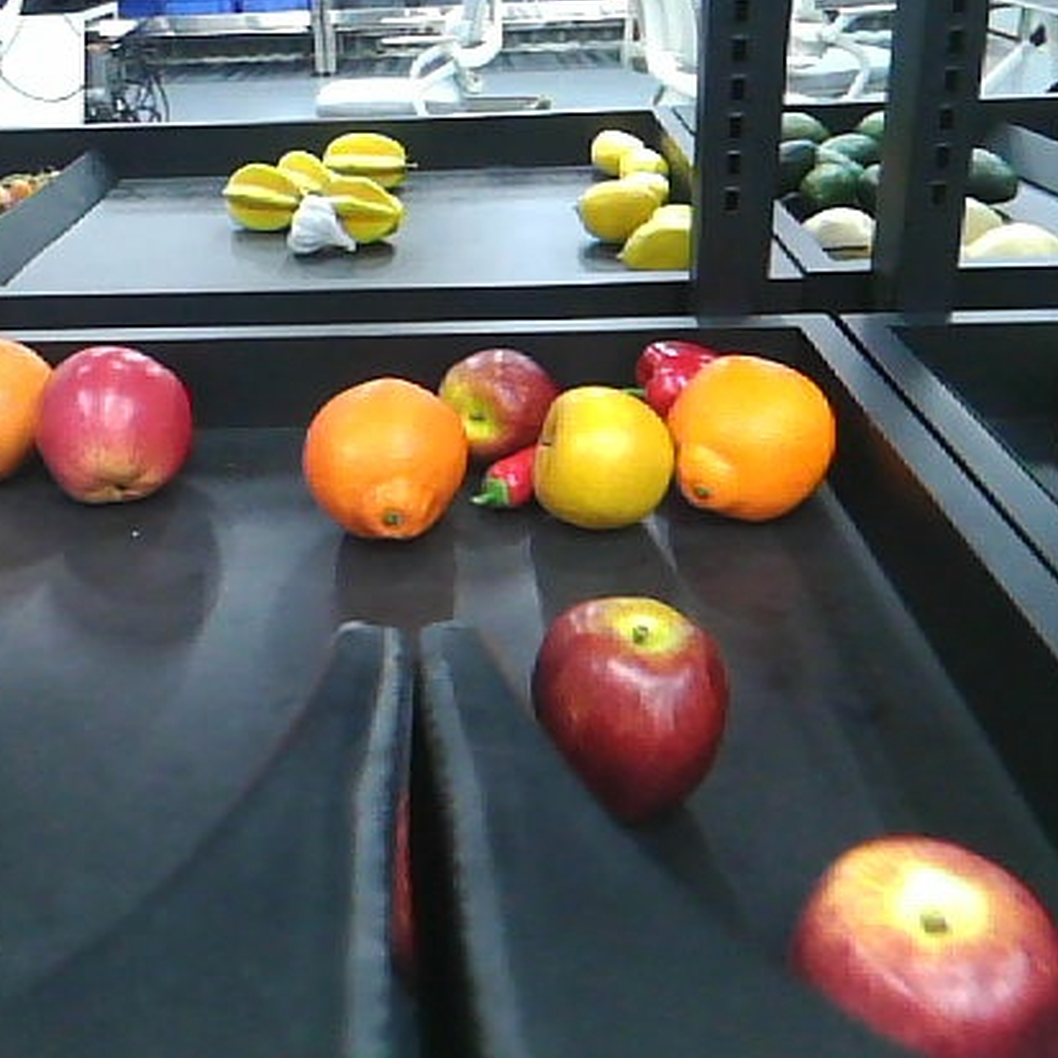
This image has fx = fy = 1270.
**Question:** Range to the red apple near (x=113, y=429)? A rough figure will do. Say it as you would aloud.
**Answer:** Seventy-seven centimetres.

**Question:** width of the orange near (x=751, y=423)? A rough figure will do. Say it as you would aloud.
**Answer:** Nine centimetres.

**Question:** What width must the gripper clear to close on the red apple near (x=113, y=429)? A rough figure will do. Say it as you would aloud.
**Answer:** Nine centimetres.

**Question:** How far into the scene is the orange near (x=751, y=423), counting from the camera? A rough figure will do. Say it as you would aloud.
**Answer:** Sixty-nine centimetres.

